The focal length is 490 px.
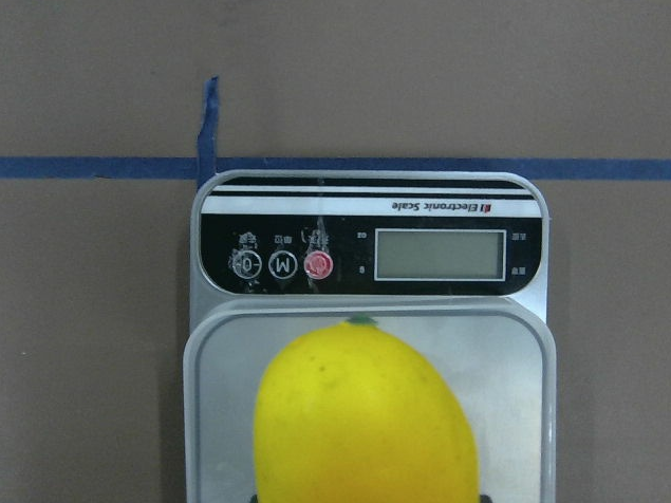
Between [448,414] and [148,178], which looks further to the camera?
[148,178]

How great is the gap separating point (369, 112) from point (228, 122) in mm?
64

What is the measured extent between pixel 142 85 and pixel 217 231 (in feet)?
0.259

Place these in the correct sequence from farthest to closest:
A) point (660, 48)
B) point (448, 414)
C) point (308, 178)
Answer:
point (660, 48) > point (308, 178) > point (448, 414)

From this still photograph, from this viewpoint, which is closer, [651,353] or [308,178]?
[308,178]

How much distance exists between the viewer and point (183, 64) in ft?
0.729

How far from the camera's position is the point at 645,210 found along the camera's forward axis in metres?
0.229

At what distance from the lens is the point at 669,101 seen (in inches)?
8.96

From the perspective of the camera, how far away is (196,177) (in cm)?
22.4

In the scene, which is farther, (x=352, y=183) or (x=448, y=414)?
(x=352, y=183)

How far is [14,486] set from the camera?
0.756 ft

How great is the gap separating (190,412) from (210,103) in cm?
13.5

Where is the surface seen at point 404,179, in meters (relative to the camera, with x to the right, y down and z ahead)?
(0.029, -0.030, 0.205)

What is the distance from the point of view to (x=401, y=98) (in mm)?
224

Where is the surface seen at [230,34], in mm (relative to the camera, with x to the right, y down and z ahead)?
(-47, -98, 222)

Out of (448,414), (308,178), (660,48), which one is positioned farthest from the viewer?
(660,48)

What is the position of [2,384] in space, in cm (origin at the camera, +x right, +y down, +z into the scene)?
(-15.6, 6.2, 22.8)

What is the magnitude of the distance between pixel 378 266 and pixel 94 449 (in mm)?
160

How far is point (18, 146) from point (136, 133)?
5.4 cm

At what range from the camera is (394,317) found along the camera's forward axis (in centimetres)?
19.8

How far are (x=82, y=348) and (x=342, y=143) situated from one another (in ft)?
0.503

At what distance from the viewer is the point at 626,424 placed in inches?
9.21

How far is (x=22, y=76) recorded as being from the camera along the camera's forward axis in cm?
22.1
